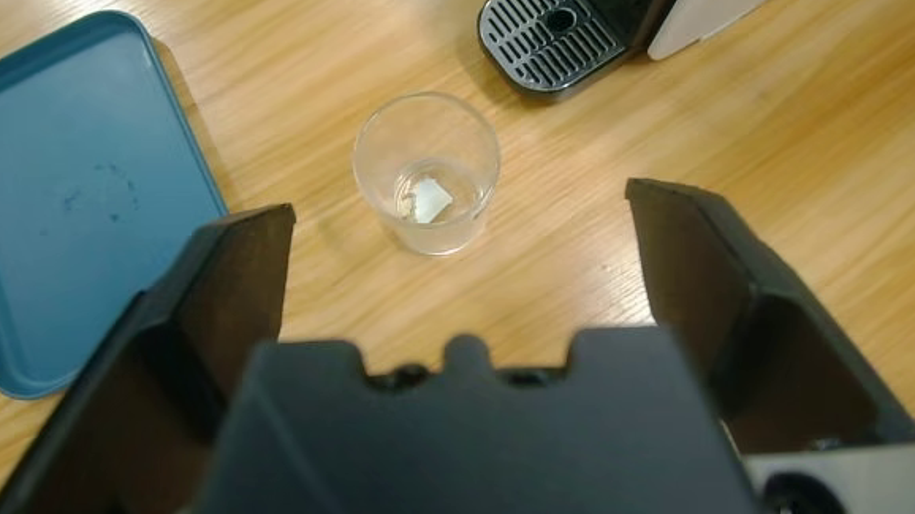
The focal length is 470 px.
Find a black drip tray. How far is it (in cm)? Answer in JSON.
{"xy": [542, 32], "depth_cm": 30.6}
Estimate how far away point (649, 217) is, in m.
0.11
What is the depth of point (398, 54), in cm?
33.1
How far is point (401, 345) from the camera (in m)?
0.29
